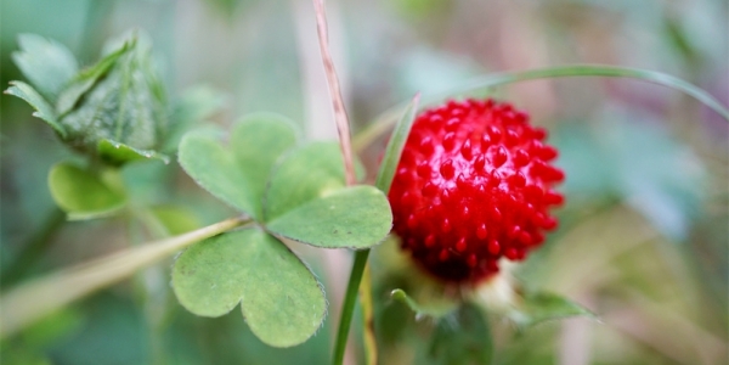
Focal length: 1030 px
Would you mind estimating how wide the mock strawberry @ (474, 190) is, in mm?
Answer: 12 millimeters
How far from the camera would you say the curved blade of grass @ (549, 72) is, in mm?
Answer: 79 millimeters
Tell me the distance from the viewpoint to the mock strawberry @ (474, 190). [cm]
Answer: 6.6 centimeters
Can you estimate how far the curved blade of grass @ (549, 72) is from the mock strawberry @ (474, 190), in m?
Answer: 0.017 meters
